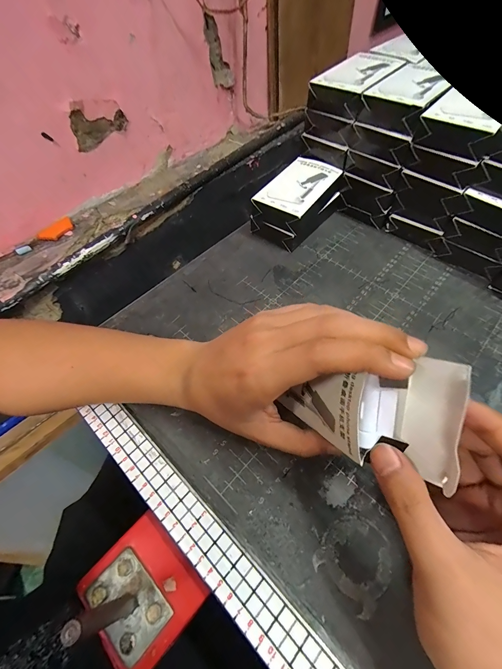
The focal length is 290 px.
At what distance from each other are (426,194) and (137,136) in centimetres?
59.0

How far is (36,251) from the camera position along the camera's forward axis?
58.3 cm

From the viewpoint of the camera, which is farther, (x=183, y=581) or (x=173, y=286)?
(x=173, y=286)

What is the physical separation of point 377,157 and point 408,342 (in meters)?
0.29

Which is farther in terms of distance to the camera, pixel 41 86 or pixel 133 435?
pixel 41 86

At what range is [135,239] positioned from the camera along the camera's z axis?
64.2cm

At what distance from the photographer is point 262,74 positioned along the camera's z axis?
0.76 meters

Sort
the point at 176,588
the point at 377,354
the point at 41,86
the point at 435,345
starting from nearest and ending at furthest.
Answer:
the point at 377,354 → the point at 176,588 → the point at 435,345 → the point at 41,86

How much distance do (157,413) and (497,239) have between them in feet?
1.30

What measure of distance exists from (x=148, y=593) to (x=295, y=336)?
0.23 meters

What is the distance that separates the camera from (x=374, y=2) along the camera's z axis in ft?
2.89

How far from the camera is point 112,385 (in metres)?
0.24

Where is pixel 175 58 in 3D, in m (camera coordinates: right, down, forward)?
(-0.152, -0.557, 0.591)

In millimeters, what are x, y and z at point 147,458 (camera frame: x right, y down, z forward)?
(-90, 107, 254)

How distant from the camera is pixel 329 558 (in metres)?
0.21

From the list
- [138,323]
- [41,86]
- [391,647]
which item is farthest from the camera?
[41,86]

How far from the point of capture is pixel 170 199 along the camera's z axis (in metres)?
0.65

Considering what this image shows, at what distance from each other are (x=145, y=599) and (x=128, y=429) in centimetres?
12.7

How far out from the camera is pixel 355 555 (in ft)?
0.69

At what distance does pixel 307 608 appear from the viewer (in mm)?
197

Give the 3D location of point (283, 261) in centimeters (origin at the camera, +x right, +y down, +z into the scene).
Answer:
(4.2, -9.4, 37.7)

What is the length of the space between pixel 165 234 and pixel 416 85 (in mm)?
538

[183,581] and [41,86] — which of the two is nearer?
[183,581]
